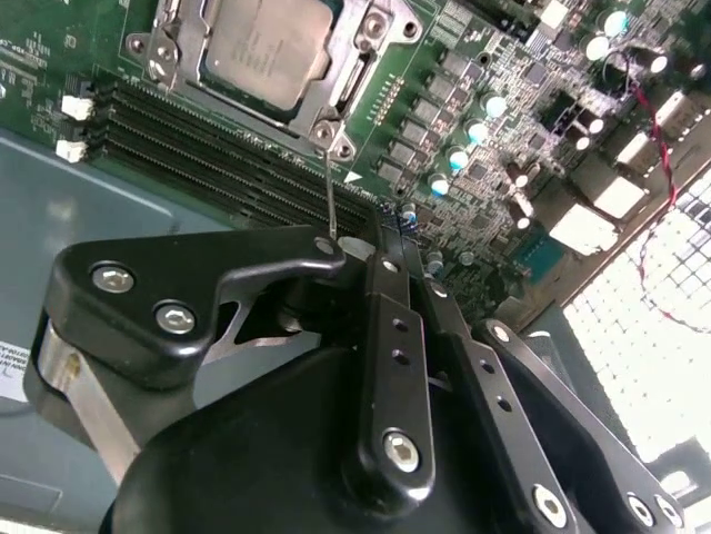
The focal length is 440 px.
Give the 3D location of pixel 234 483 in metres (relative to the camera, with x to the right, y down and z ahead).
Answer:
(-0.015, 0.028, 0.056)

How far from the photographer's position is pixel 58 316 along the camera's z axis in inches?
2.73

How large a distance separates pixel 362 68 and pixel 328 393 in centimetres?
14.2

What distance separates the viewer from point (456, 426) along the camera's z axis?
3.19 inches

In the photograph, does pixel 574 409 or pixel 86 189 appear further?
pixel 86 189

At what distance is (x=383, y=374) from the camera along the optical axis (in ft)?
0.25

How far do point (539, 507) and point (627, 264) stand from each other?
0.15 m

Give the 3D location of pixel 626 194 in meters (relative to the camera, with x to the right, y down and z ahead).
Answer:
(0.110, -0.028, 0.176)

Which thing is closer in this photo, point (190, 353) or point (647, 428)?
point (190, 353)

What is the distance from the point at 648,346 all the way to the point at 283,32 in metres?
0.17

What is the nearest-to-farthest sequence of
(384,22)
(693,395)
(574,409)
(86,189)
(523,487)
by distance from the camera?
1. (523,487)
2. (574,409)
3. (693,395)
4. (384,22)
5. (86,189)

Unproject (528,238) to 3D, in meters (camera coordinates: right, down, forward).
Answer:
(0.087, -0.013, 0.220)

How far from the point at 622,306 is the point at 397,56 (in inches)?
5.23

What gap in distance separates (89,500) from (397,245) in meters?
0.11

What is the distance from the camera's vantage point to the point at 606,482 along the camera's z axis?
79 millimetres

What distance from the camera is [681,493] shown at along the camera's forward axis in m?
0.12

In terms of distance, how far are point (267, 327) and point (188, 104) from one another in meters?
0.13

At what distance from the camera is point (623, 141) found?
18.1 centimetres

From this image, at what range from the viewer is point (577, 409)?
0.312 feet

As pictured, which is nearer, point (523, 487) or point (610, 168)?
point (523, 487)

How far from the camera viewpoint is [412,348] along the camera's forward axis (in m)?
0.09

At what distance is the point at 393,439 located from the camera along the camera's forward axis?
0.211 feet

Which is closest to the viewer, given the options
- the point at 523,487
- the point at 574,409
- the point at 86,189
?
the point at 523,487
